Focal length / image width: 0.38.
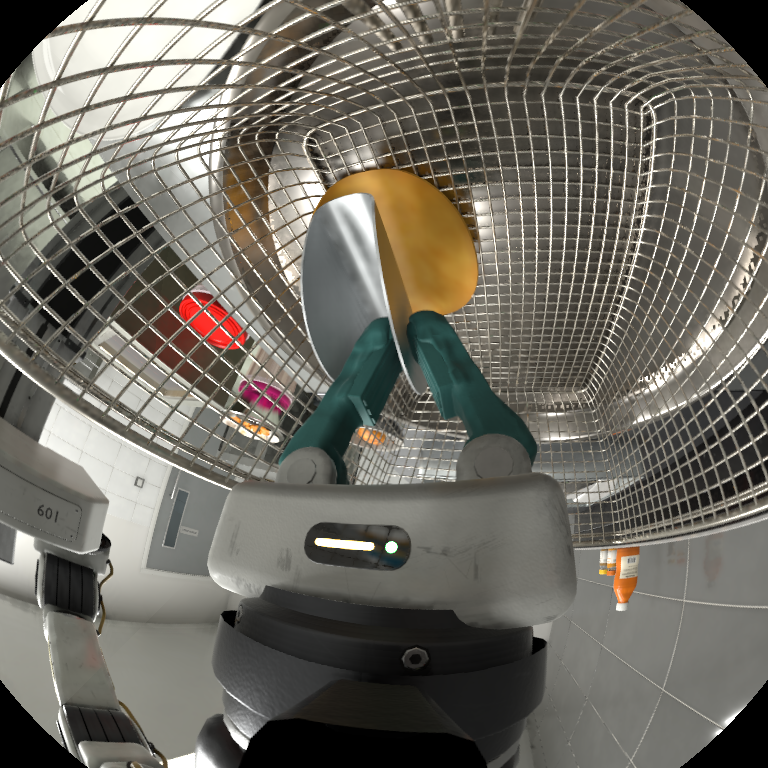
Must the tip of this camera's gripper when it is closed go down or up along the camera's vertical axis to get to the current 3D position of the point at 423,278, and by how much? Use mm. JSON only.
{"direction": "up", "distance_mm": 40}

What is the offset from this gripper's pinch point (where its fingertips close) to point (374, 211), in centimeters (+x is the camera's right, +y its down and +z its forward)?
(-1.4, -3.6, -3.6)

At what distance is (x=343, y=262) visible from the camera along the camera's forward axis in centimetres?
11.6

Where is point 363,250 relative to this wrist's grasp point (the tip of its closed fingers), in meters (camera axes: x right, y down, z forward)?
(-0.019, -0.035, -0.008)

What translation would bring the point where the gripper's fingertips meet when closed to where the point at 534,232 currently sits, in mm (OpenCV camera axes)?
(67, -57, 1)

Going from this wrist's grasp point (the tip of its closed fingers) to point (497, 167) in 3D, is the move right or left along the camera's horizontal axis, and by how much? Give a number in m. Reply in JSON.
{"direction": "right", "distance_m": 0.040}

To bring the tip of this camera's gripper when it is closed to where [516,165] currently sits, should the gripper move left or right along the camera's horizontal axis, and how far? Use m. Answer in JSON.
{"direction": "right", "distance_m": 0.047}

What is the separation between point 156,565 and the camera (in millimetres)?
1679

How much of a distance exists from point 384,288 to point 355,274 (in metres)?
0.04

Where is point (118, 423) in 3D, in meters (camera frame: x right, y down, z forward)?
(-0.090, 0.013, 0.070)

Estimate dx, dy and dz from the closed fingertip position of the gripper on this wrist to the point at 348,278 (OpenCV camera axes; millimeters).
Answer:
(-26, -25, 1)

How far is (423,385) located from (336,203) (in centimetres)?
9.1

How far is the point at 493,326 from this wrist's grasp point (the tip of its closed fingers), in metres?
0.10

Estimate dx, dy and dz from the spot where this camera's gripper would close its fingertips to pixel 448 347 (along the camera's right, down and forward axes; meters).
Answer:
(0.011, 0.009, -0.025)

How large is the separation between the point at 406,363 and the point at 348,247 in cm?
5.5

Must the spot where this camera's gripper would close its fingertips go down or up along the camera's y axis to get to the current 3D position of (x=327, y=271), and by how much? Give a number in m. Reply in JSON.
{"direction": "up", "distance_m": 0.023}

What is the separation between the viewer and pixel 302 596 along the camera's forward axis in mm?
35

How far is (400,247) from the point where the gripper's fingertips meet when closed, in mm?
57

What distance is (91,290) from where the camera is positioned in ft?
1.12

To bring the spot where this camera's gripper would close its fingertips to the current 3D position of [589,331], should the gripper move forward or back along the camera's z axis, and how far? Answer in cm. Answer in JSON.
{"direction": "forward", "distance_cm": 4.7}
